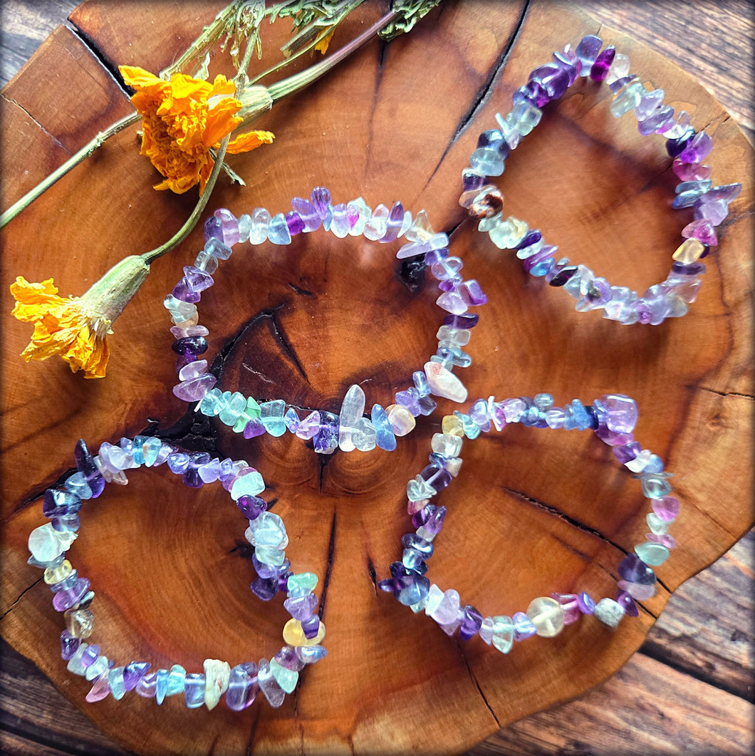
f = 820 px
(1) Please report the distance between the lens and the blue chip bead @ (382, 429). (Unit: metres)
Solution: 0.19 m
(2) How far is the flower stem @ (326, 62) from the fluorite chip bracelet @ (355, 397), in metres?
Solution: 0.08 m
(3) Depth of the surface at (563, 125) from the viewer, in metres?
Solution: 0.20 m
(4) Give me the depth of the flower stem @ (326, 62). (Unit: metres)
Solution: 0.19 m
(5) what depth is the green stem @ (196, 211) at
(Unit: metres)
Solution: 0.18 m
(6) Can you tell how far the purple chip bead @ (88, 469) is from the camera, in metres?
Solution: 0.19 m
